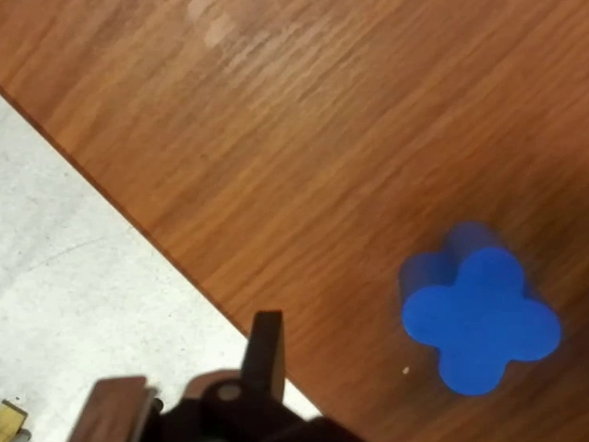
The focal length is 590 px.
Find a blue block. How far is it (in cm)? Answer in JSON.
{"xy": [474, 312], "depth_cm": 15.9}
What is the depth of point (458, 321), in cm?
16.0
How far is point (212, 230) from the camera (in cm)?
20.2
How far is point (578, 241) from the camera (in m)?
0.192
